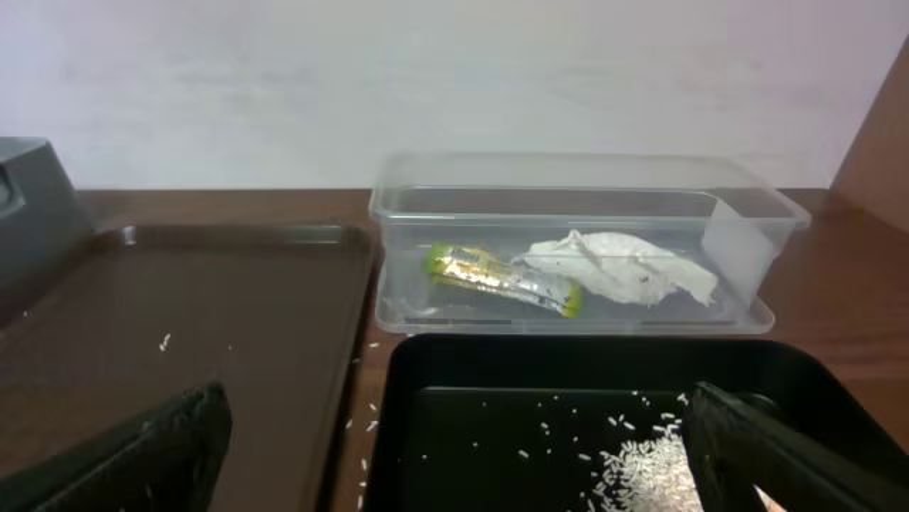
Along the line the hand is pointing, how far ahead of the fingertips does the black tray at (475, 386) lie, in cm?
The forward offset of the black tray at (475, 386) from the gripper's fingertips along the approach axis is 17.9 cm.
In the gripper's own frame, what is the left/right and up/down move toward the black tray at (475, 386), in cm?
The sideways and vertical offset from the gripper's axis to the black tray at (475, 386) is 1.6 cm right and 14.2 cm down.
